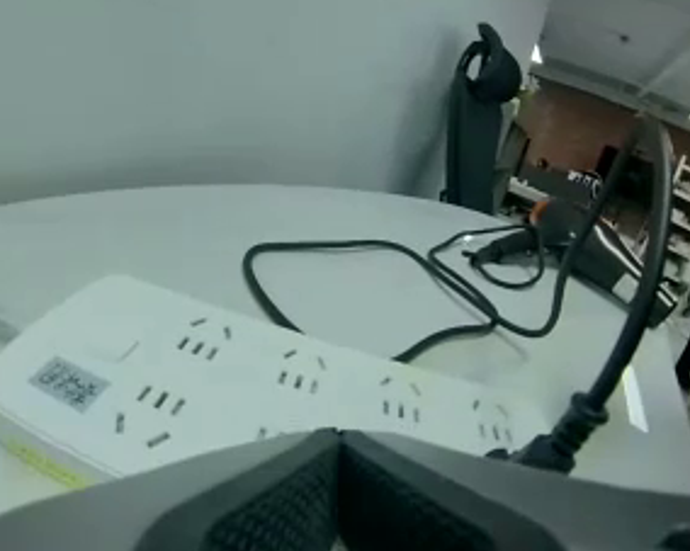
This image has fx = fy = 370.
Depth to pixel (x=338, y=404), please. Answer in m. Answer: about 0.136 m
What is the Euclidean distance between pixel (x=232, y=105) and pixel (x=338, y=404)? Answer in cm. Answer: about 39.5 cm
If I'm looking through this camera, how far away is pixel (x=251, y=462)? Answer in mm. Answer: about 89 mm
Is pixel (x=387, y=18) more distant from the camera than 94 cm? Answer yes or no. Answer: no
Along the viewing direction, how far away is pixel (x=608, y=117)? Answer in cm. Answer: about 312.6 cm
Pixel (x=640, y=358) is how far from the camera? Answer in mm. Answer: about 307 mm
